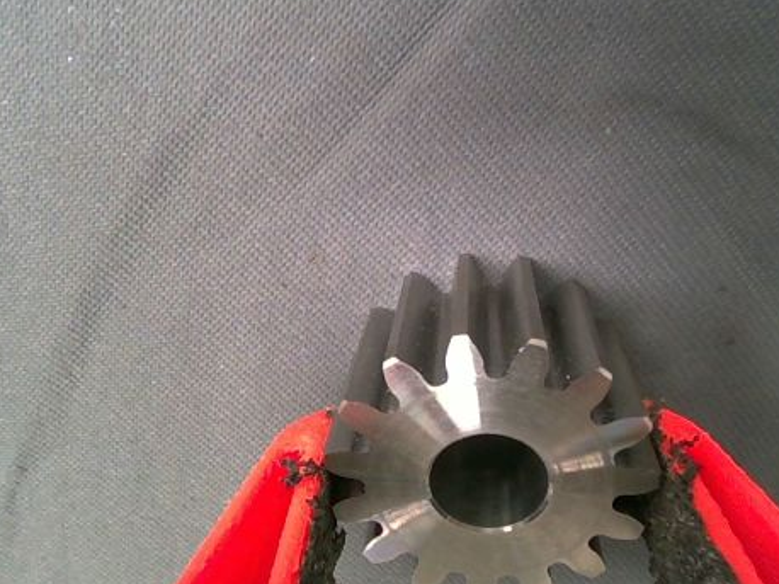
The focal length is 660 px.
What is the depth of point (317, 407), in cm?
10.9
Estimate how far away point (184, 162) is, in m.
0.095
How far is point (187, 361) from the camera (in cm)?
10.8
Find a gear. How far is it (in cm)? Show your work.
Position in the image: (492, 475)
Opposite edges: (327, 458), (658, 481)
Apparent size = √((658 - 327)² + (481 - 458)²) = 332 px
Actual size ≈ 4.1 cm
Depth = focal length × actual size / apparent size = 660 × 4.1 / 332 = 8.2 cm
